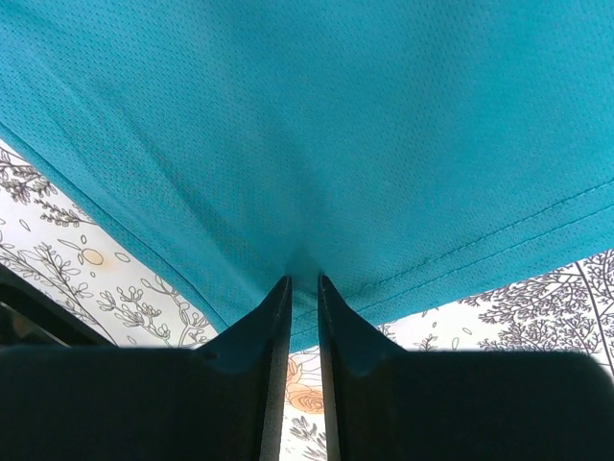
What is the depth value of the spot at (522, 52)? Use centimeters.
~9.4 centimeters.

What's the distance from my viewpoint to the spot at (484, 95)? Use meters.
~0.101 meters.

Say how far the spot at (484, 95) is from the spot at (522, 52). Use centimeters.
~1.3 centimeters.

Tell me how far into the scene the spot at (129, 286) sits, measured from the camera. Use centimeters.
~16.8 centimeters.

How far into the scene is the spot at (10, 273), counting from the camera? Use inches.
~6.9 inches.

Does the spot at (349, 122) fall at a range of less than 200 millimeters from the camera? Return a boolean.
True

